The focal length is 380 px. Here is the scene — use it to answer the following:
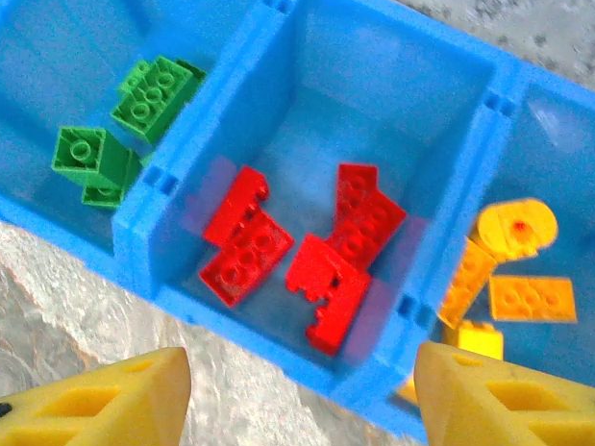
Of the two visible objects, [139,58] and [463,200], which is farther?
[139,58]

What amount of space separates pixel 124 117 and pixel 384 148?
21.5 centimetres

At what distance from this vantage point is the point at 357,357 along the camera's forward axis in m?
0.211

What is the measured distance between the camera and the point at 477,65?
231mm

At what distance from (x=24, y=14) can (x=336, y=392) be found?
1.019ft

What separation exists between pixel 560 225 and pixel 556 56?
168 millimetres

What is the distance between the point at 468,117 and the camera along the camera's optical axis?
0.769 ft

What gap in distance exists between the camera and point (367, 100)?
308mm

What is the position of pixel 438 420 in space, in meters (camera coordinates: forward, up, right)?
(0.080, -0.043, 0.030)

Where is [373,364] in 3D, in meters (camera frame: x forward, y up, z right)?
(0.190, -0.072, 0.039)

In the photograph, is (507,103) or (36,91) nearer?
(507,103)

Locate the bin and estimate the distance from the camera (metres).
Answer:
(144, 207), 0.200 metres

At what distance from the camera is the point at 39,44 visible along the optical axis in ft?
0.858

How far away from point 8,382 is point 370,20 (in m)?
0.366

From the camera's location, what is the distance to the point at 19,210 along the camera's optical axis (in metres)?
0.256

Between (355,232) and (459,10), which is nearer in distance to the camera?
(355,232)

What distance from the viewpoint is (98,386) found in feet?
0.233

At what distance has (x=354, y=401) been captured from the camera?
0.735ft
